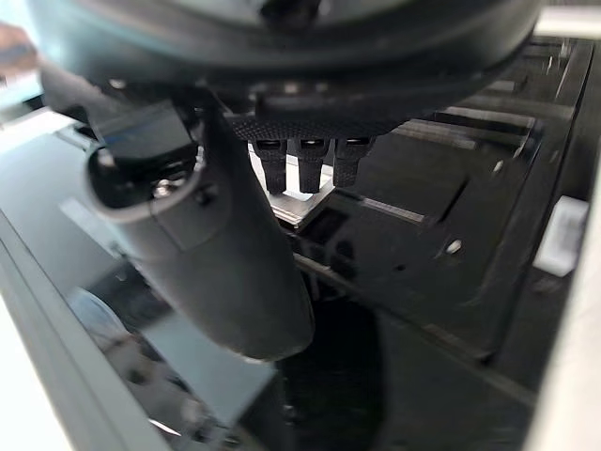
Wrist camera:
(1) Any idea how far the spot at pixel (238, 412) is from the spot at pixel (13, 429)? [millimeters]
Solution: 121
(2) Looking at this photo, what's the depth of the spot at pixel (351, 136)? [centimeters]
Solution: 7.1
